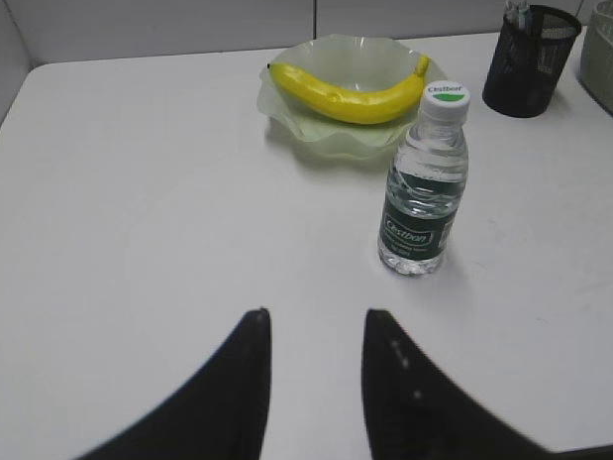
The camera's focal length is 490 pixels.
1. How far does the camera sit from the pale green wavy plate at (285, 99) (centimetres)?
56.5 centimetres
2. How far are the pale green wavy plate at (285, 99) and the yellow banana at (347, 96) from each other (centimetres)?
7.3 centimetres
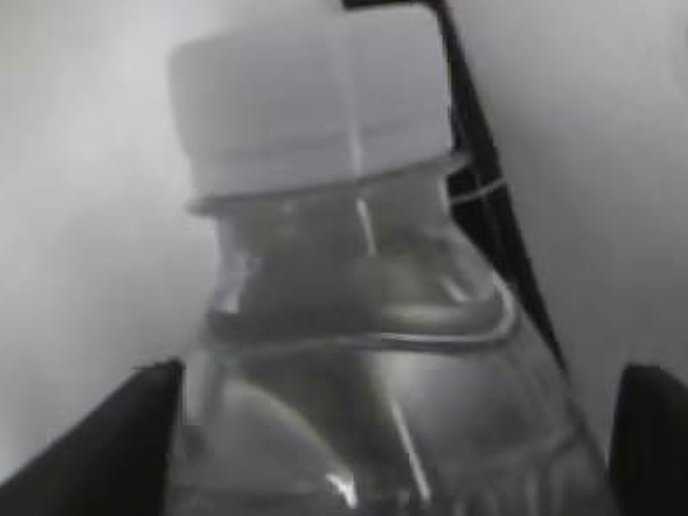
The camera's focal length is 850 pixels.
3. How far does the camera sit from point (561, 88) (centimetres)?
12.9 centimetres
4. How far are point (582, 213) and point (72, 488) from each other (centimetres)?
8.4 centimetres
